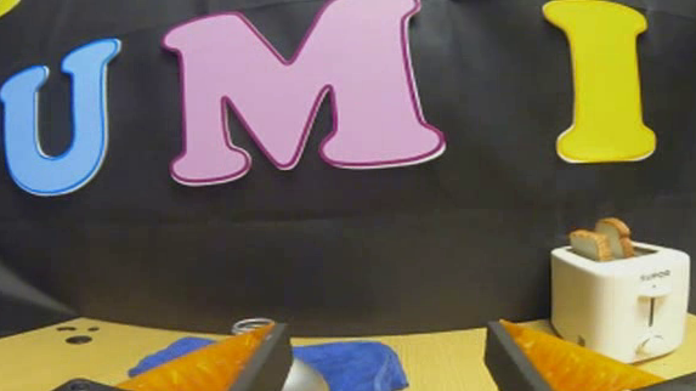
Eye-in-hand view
Measure the straight-line distance from pixel x=244, y=4 to pixel x=543, y=91. Report lengths in centimetres.
Answer: 45.6 cm.
From the camera's point of view, is pixel x=134, y=266 or pixel x=564, y=300 farther away?
Answer: Pixel x=134, y=266.
Check if pixel x=244, y=4 is closer to camera than pixel x=180, y=324.
Answer: Yes.
